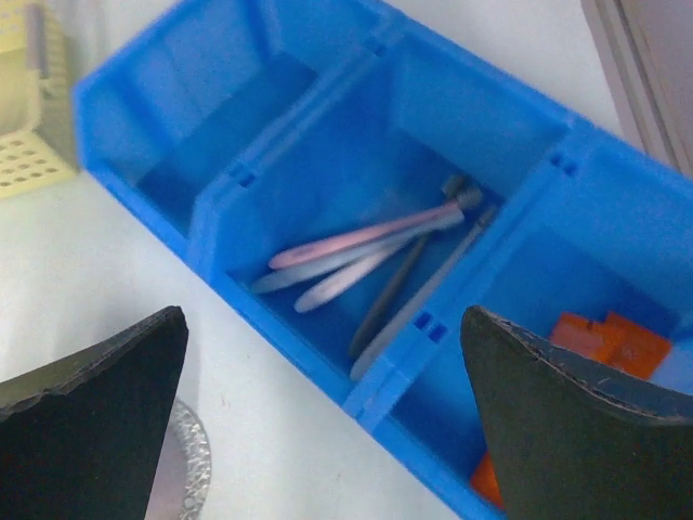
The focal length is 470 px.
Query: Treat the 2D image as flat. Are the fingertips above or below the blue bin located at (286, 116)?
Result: below
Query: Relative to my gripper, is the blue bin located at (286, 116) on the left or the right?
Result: left
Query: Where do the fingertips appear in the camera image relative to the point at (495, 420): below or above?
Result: above
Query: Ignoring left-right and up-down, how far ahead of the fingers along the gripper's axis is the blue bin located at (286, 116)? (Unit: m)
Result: 0.191
